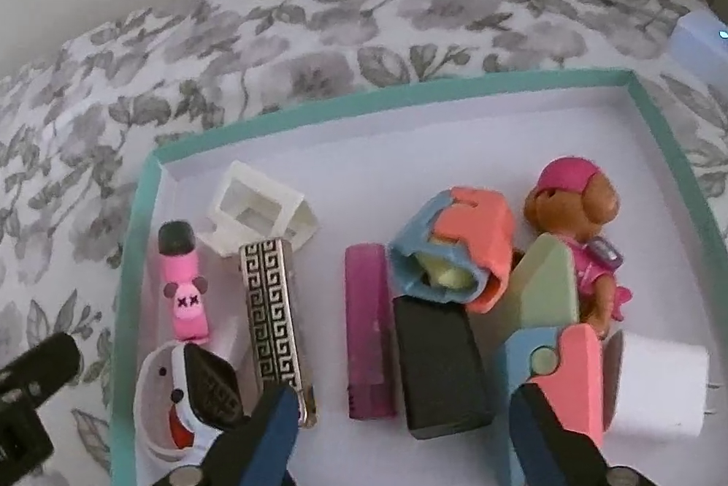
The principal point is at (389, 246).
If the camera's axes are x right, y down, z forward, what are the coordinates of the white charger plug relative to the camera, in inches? (4.0, 1.7, 5.9)
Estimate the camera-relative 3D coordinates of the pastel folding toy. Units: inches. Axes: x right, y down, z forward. (0.9, -0.3, 6.1)
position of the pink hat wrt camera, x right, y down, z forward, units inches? (2.8, -1.6, 7.2)
